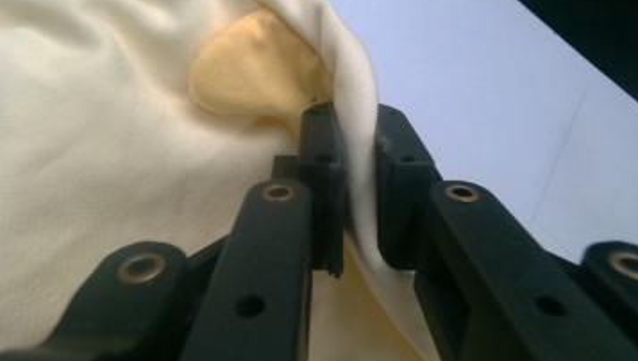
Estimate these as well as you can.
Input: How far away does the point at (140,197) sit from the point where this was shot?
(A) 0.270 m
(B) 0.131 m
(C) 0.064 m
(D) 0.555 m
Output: B
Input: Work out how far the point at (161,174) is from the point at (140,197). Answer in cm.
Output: 1.0 cm
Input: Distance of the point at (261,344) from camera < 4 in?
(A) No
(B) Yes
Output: B
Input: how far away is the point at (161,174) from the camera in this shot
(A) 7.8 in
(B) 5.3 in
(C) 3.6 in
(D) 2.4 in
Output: B
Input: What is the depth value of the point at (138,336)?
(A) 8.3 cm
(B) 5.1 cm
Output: B
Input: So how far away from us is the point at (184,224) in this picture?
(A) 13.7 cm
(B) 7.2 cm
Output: A
